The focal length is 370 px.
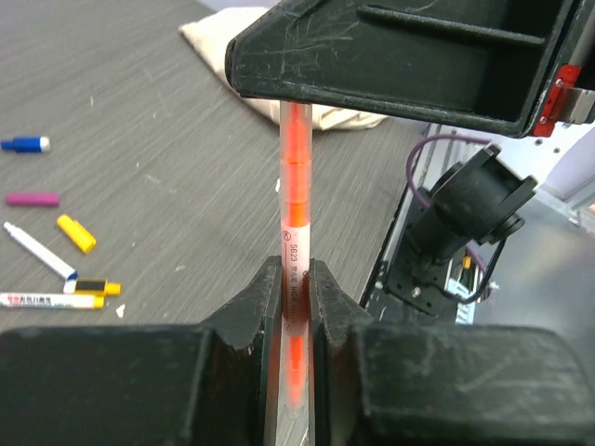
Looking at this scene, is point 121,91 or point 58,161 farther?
point 121,91

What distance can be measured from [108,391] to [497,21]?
0.122 meters

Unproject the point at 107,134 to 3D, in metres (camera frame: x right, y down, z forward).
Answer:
(-0.219, -0.104, 0.416)

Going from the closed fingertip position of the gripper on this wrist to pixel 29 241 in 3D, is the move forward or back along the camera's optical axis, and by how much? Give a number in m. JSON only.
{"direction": "forward", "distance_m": 0.166}

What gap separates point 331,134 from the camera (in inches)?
21.76

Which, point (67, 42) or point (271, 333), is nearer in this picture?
point (271, 333)

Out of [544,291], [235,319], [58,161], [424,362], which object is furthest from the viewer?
[544,291]

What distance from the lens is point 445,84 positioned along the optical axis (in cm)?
10.2

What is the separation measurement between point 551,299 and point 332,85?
1.811 ft

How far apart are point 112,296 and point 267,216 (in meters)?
0.181

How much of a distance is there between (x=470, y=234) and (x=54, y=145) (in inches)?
17.66

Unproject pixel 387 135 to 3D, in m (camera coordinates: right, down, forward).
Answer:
(0.148, -0.148, 0.603)

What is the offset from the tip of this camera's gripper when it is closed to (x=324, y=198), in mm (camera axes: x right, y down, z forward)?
(37, -51, 322)

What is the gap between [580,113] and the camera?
0.096 meters

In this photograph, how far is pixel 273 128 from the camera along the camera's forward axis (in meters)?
0.518

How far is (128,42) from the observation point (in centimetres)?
52.3

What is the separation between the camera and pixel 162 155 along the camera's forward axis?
1.395 feet

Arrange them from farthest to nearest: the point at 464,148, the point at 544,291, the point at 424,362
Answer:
1. the point at 464,148
2. the point at 544,291
3. the point at 424,362

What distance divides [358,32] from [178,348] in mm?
87

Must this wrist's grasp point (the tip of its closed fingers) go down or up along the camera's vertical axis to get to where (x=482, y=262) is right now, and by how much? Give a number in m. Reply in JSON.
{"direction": "down", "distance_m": 0.034}

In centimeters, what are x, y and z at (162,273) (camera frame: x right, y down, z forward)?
(-12.9, 4.7, 34.5)

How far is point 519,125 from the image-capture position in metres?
0.099

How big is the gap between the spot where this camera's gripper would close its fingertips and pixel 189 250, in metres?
0.244

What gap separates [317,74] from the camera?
0.094 metres

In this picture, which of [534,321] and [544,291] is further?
[544,291]

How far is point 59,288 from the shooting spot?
30.7 centimetres

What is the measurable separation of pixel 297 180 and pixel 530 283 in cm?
52.1
